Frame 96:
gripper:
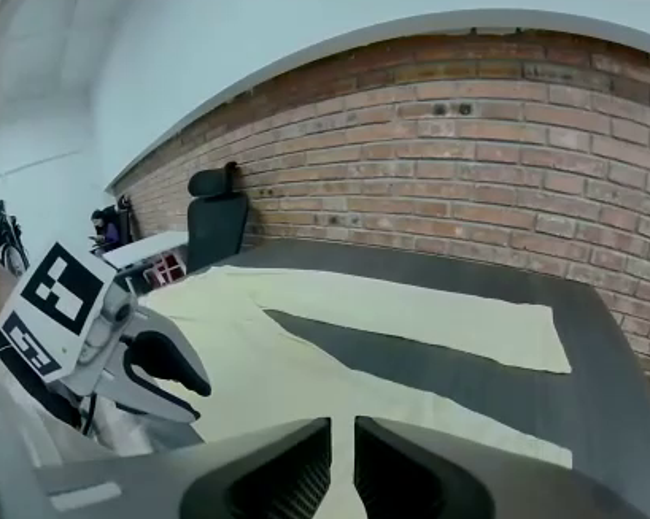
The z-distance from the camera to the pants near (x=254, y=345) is 39cm.
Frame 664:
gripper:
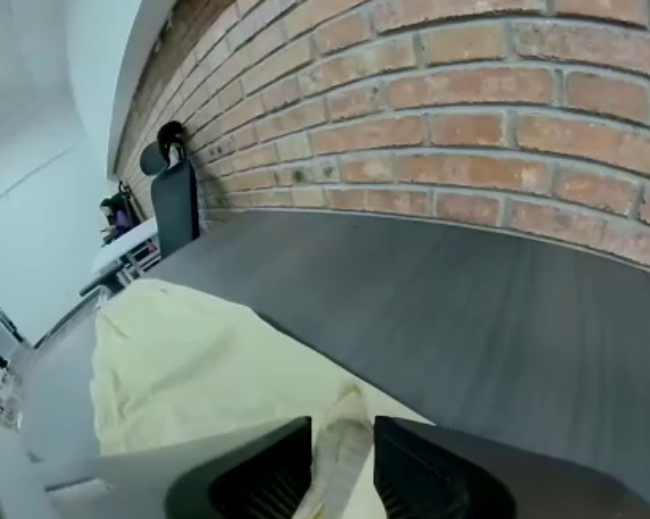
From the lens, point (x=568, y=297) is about 18cm away.
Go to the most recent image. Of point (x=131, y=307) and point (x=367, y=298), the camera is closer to point (x=367, y=298).
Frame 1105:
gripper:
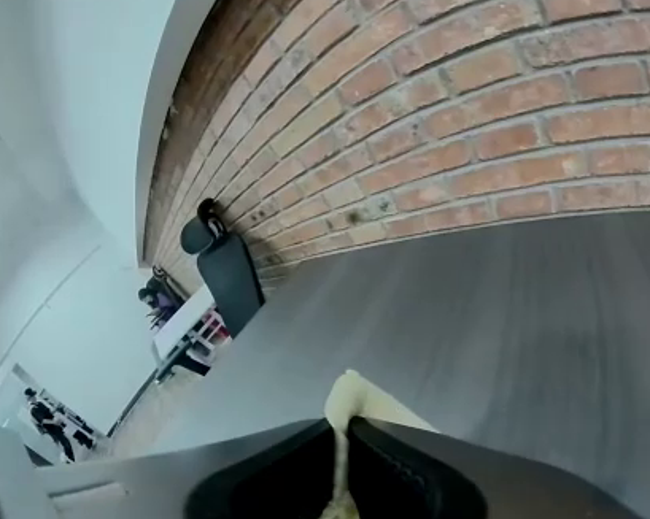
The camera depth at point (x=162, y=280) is 280cm.
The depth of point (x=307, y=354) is 41cm.
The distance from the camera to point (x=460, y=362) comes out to 24cm.
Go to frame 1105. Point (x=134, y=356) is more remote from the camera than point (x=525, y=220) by 259cm.
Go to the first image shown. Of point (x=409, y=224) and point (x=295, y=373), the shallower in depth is point (x=295, y=373).
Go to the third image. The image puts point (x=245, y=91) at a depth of 53cm.
